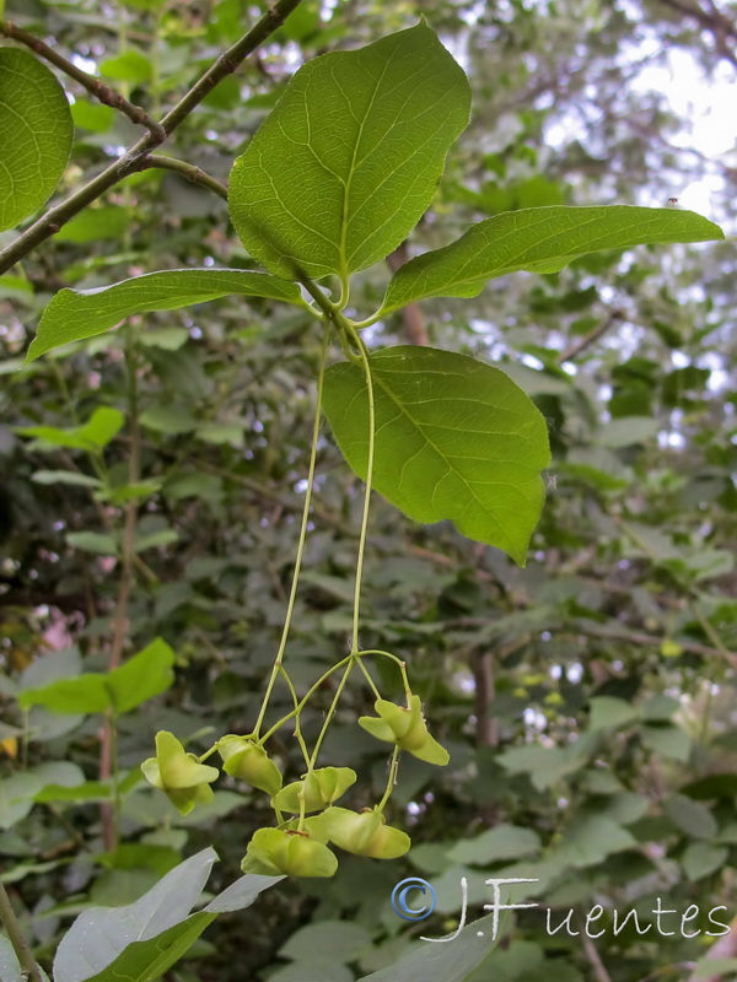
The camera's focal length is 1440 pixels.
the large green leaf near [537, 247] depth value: 13 in.
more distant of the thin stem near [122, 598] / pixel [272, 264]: The thin stem near [122, 598].
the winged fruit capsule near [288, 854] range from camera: 12 in.
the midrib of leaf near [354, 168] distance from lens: 13 in.
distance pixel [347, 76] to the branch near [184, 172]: 2 in.
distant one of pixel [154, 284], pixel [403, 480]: Pixel [403, 480].
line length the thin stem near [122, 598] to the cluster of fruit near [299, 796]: 14 in.
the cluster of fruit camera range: 12 in.
